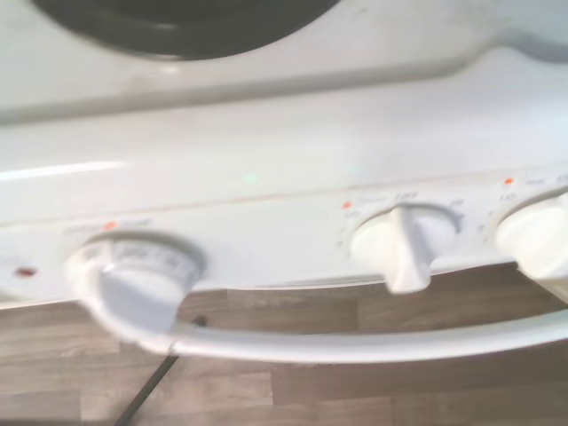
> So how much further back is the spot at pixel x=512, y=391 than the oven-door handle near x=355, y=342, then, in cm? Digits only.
75
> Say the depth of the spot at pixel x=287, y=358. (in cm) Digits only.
34
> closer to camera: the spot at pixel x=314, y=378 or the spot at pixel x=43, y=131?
spot at pixel x=43, y=131
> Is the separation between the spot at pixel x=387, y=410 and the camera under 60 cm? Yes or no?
No.
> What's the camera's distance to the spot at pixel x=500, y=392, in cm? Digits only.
109
